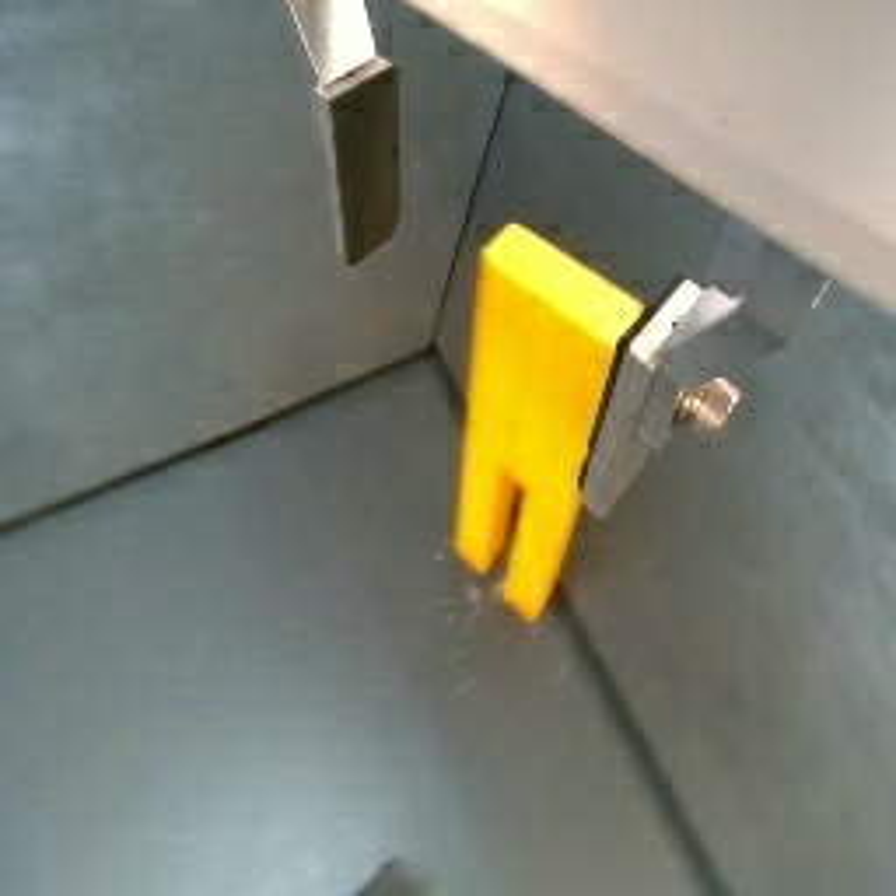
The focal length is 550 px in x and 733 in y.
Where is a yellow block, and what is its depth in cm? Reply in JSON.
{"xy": [547, 330], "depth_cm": 18.6}
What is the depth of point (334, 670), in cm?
27.2
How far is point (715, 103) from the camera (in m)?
0.065
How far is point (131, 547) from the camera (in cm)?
29.9
